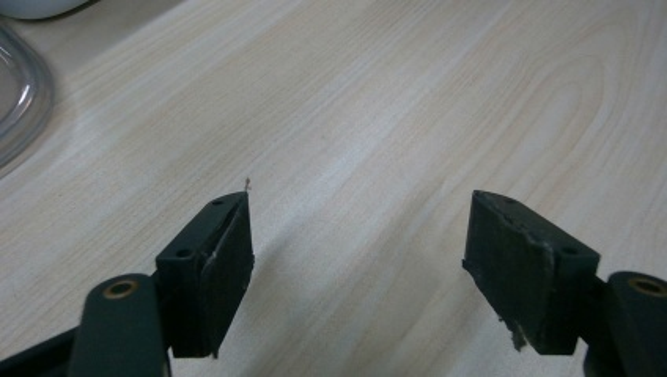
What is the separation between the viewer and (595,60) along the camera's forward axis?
0.525 ft

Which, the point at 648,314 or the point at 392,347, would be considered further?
the point at 392,347

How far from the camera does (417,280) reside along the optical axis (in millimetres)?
118

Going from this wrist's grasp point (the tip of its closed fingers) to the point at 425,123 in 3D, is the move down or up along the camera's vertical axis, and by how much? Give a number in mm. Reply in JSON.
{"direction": "up", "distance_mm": 35}

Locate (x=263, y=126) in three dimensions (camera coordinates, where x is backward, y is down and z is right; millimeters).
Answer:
(-141, -26, -29)

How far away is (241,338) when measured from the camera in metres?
0.11

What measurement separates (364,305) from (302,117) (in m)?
0.08

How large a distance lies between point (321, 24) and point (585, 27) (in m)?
0.13

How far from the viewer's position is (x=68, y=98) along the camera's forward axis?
0.14 m

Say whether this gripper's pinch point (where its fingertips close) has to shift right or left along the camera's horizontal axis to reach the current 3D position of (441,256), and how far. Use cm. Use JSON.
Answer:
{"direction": "right", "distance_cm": 2.9}

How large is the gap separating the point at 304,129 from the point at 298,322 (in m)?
0.07

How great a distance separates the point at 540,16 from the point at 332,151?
0.13 meters

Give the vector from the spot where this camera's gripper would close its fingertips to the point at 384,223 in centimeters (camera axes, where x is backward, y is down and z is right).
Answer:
(-1.2, 0.5, 0.9)

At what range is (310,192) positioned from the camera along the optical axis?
130 millimetres

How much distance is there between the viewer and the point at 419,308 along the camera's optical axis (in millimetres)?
114

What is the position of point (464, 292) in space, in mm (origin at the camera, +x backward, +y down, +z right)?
(-116, 36, 45)

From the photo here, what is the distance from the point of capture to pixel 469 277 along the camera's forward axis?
0.12 m

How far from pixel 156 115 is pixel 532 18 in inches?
7.29

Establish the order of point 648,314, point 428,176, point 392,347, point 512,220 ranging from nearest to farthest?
point 648,314 → point 512,220 → point 392,347 → point 428,176

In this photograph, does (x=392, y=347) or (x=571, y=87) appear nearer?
(x=392, y=347)

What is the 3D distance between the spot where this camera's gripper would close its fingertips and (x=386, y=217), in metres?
0.02

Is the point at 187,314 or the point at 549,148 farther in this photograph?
the point at 549,148

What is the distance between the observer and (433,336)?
111 millimetres

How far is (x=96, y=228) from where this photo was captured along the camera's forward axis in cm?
12.2

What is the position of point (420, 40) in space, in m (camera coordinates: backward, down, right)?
(-0.162, -0.071, 0.042)

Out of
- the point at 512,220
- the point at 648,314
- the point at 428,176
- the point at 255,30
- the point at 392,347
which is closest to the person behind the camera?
the point at 648,314

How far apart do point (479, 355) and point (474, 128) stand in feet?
0.29
